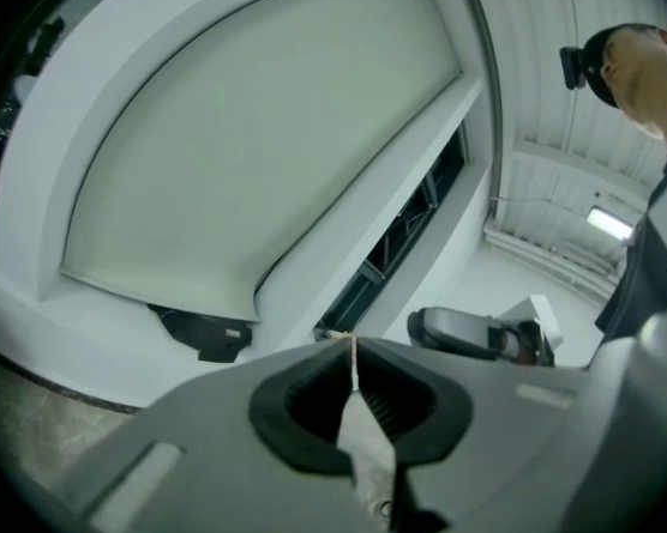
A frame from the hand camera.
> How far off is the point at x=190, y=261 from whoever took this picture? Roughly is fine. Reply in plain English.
Somewhere near 0.5 m.
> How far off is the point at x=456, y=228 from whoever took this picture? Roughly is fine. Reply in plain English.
Somewhere near 1.2 m.
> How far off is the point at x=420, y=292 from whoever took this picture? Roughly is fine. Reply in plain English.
Somewhere near 1.3 m.
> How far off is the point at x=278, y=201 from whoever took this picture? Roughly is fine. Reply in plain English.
Somewhere near 0.6 m.
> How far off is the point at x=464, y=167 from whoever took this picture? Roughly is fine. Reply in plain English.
Somewhere near 1.3 m.
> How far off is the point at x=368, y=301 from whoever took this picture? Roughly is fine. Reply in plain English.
Somewhere near 1.4 m.
